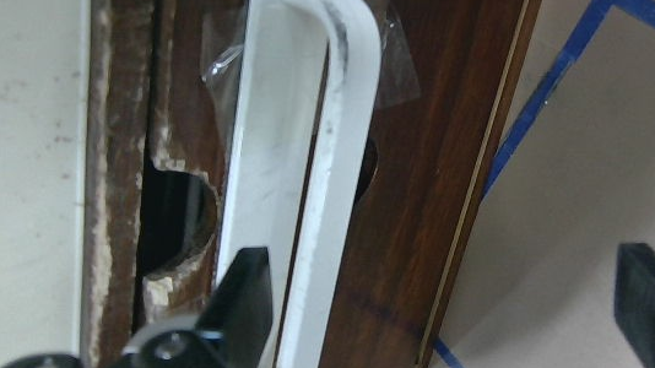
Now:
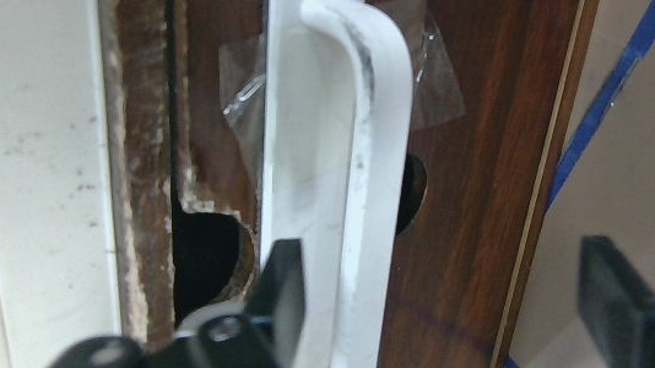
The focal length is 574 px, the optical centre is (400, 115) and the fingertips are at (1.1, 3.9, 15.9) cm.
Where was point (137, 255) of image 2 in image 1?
[108, 208]
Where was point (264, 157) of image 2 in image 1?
[235, 123]
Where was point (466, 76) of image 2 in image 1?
[420, 65]
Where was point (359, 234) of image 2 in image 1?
[324, 193]
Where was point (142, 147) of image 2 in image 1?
[123, 104]
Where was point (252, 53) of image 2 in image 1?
[232, 23]
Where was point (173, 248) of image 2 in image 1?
[141, 204]
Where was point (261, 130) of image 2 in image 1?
[235, 97]
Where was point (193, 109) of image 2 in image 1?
[174, 71]
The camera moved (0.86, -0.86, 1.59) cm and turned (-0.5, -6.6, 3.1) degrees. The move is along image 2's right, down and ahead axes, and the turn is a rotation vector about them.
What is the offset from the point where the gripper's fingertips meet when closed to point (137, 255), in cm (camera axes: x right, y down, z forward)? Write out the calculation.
In image 1: (108, 208)
Lens distortion: small
Corrected for the turn = (108, 208) rotated by (0.5, 6.6, -3.1) degrees = (192, 212)
Shift in x = 192 - 137 = 55 px
Pixels from centre = 192 - 400 = -208 px
Depth = (focal length × move right - pixels from centre × move ahead) / shift = (574 × 0.86 - (-208) × 1.59) / 55 = (493.64 - (-330.72)) / 55 = 824.36 / 55 = 15.0 cm
Right of the camera = (x - centre x) × depth / focal length = (137 - 400) × 15.0 / 574 = -6.9 cm
Down from the camera = (y - centre y) × depth / focal length = (255 - 115) × 15.0 / 574 = 3.7 cm
Offset = (right, down, depth) - fingertips = (-6.9, 3.7, 15.0) - (1.1, 3.9, 15.9) = (-8.0, -0.2, -0.9) cm
Would closing now pinch that exact spot? no
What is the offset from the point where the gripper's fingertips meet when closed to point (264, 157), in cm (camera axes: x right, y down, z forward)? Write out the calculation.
In image 1: (235, 123)
Lens distortion: small
Corrected for the turn = (235, 123) rotated by (0.5, 6.6, -3.1) degrees = (305, 125)
Shift in x = 305 - 264 = 41 px
Pixels from centre = 305 - 400 = -95 px
Depth = (focal length × move right - pixels from centre × move ahead) / shift = (574 × 0.86 - (-95) × 1.59) / 41 = (493.64 - (-151.05)) / 41 = 644.69 / 41 = 15.7 cm
Right of the camera = (x - centre x) × depth / focal length = (264 - 400) × 15.7 / 574 = -3.7 cm
Down from the camera = (y - centre y) × depth / focal length = (157 - 115) × 15.7 / 574 = 1.1 cm
Offset = (right, down, depth) - fingertips = (-3.7, 1.1, 15.7) - (1.1, 3.9, 15.9) = (-4.8, -2.8, -0.2) cm
Would closing now pinch that exact spot? no
